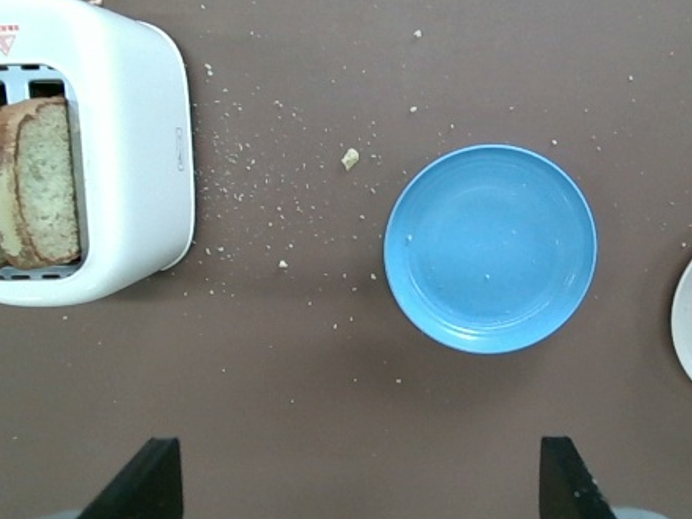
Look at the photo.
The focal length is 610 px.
Q1. If I flick the toaster at pixel <3, 47> sideways toward whichever left-or-right border of the image is farthest, does it go left or right?
A1. right

Q2. After a vertical cut through the gripper's center, which piece, right or left, should I keep to get rid of the slice at pixel <27, 139>?
A2. right

Q3. Would a sideways shift to the camera's left take the gripper away from or toward the toaster at pixel <3, 47>?
A3. toward

Q4. After a vertical cut through the gripper's center, which piece, left or right, should I keep to hold on to the slice at pixel <27, 139>?
A4. left

Q5. Which side of the photo, bottom or top, should a crop start from so that the slice at pixel <27, 139> disappears before the toaster at pixel <3, 47>?
A5. bottom

